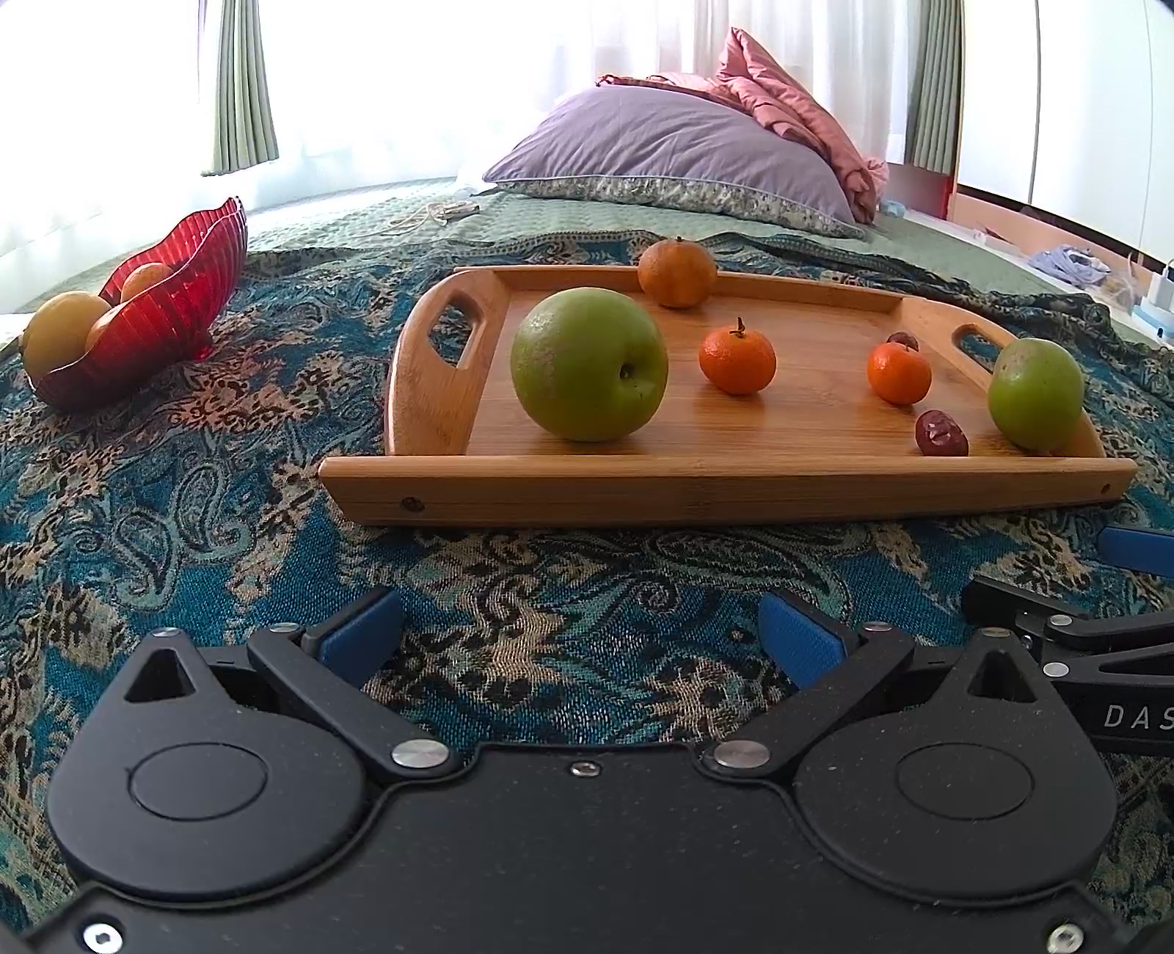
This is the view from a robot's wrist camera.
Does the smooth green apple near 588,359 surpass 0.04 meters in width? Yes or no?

yes

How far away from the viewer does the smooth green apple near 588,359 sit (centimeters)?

18.0 centimeters

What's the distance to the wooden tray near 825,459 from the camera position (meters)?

0.169 meters

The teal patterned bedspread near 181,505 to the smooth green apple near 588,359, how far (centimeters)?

17.7 centimeters

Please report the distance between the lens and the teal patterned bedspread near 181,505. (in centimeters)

18.3 centimeters

